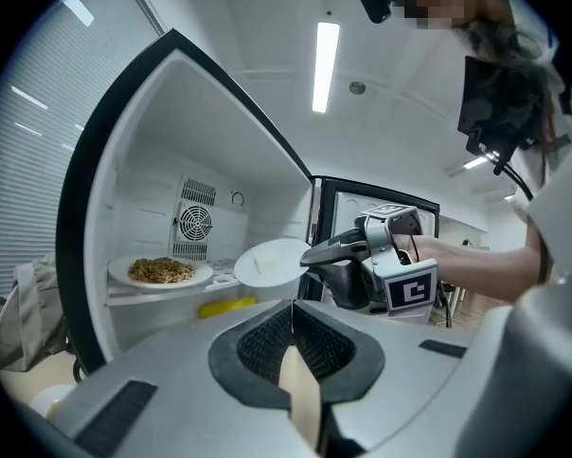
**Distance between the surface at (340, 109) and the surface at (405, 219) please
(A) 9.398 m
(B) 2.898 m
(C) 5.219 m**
B

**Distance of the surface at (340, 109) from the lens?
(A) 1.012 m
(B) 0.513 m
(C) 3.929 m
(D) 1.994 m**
D

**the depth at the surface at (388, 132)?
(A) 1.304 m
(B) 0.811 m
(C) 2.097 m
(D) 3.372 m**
C

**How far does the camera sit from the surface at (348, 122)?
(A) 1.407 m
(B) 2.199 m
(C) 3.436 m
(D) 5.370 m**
B

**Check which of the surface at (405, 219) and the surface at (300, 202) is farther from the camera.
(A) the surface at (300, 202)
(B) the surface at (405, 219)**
A

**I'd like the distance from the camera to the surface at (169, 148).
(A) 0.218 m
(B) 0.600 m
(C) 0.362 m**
A

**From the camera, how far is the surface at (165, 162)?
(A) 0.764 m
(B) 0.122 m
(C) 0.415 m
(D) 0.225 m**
D

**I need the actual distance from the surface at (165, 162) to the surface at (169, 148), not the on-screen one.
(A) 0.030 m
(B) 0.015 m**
A

